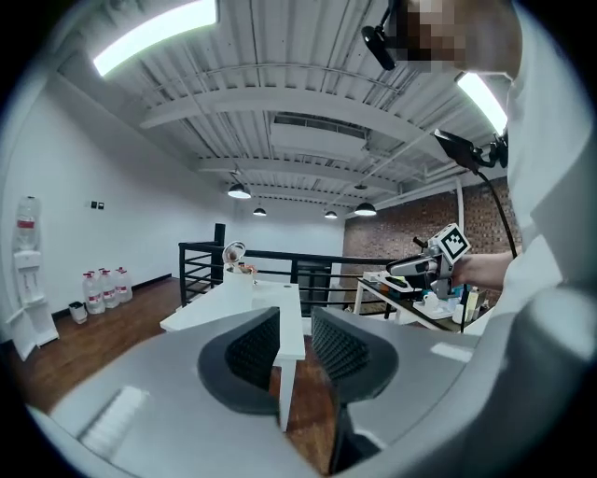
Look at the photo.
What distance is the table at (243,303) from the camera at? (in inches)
Approx. 24.3 in.
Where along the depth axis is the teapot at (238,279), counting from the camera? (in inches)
Approx. 23.8 in.
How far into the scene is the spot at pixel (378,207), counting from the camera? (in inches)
Approx. 178.1 in.
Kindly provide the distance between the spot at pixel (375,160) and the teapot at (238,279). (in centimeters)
Approx. 289.4 cm.
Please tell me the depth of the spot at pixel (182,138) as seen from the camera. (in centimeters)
Approx. 208.1 cm.
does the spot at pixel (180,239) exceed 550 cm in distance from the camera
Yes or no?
No.
